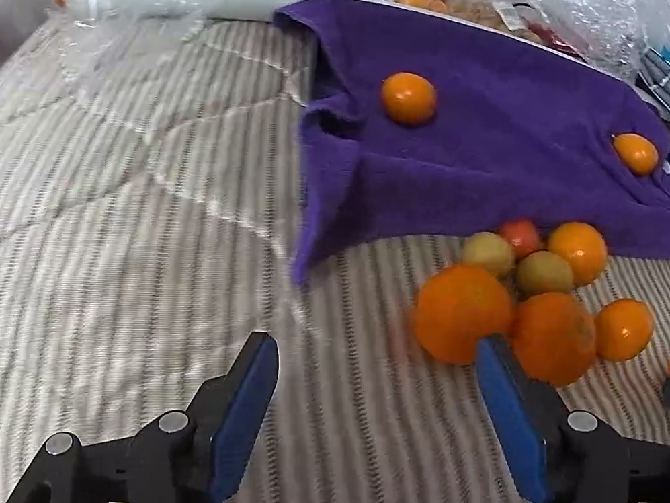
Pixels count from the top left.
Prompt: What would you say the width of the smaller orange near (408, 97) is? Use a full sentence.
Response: The real-world width of the smaller orange near (408, 97) is close to 0.032 m.

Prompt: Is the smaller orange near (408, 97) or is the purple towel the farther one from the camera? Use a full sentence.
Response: Depth comparison of the smaller orange near (408, 97) and the purple towel: the farther is the purple towel.

